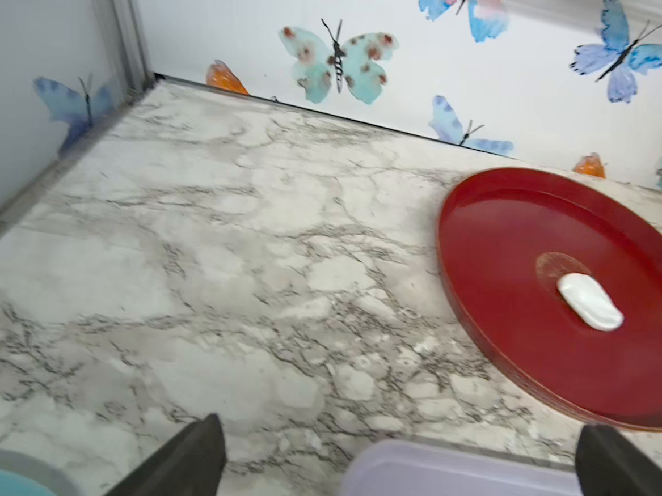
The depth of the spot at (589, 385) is 290 millimeters.
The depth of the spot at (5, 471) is 249 millimeters.
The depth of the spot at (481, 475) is 248 millimeters.
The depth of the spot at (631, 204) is 466 millimeters.
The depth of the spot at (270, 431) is 265 millimeters.
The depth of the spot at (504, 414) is 277 millimeters.
